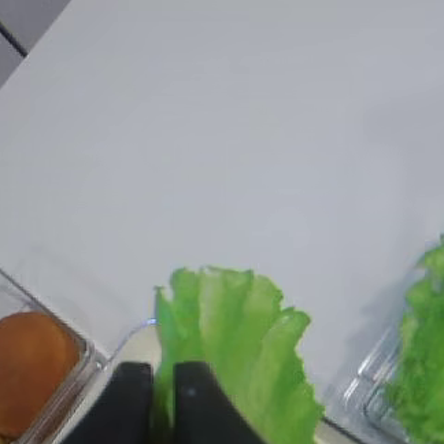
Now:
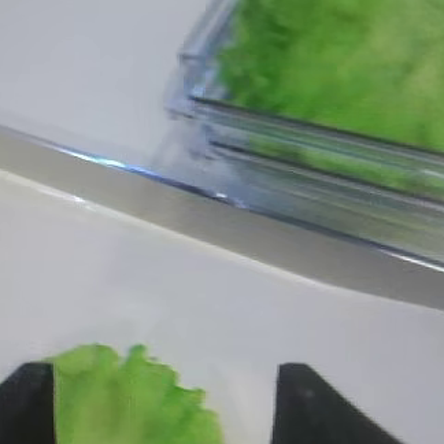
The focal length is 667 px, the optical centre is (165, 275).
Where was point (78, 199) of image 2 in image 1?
hidden
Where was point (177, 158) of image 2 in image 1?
[344, 390]
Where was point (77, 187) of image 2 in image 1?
hidden
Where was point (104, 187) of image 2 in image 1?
hidden
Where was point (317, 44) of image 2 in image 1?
out of view
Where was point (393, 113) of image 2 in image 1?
out of view
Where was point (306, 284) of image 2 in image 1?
out of view
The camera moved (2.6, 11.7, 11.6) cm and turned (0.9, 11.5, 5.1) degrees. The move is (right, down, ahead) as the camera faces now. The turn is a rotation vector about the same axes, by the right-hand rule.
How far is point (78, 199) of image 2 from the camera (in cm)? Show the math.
Same point in image 1: hidden, so can't triangulate
Estimated depth ≈ 29.2 cm
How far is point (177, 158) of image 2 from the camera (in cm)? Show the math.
Same point in image 1: (344, 390)
Lens distortion: small
With the camera's turn undone = (344, 390) rotated by (-0.9, -11.5, -5.1) degrees = (216, 387)
Parallax in y = 387 - 158 = 229 px
Pixels from centre = 387 - 275 = 112 px
Depth = (focal length * move down - pixels from centre * move ahead) / parallax = (667 * 11.7 - 112 * 11.6) / 229 = (7803.9 - 1299.2) / 229 = 6504.7 / 229 = 28.4 cm
